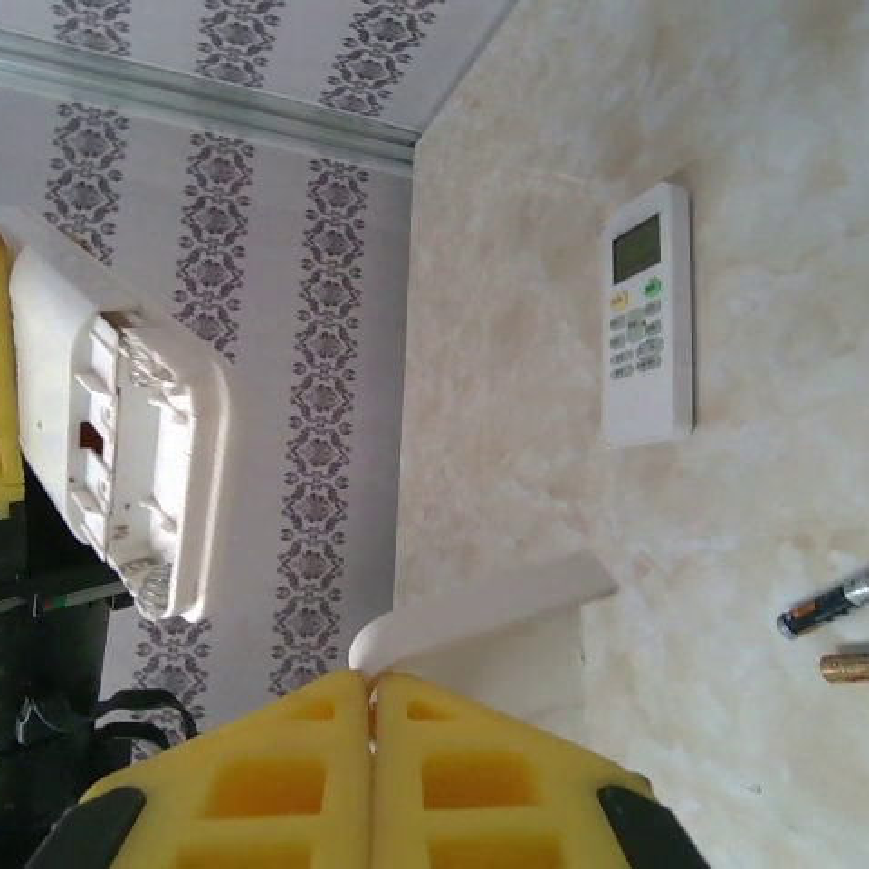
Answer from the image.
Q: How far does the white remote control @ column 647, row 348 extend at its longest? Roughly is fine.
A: 129 millimetres.
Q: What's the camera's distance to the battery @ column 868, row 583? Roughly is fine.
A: 243 millimetres.
